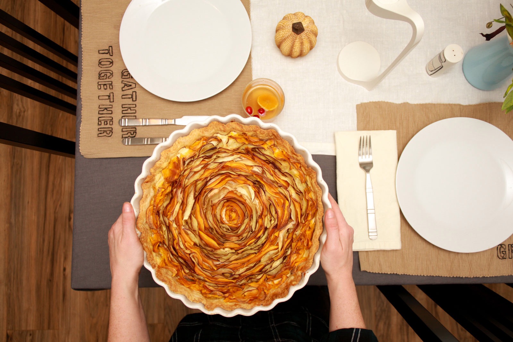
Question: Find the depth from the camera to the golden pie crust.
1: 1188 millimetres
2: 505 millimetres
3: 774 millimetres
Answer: 2

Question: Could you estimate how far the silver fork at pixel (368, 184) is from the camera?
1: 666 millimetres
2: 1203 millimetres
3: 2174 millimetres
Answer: 1

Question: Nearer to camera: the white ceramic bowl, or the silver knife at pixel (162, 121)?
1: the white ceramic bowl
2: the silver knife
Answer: 1

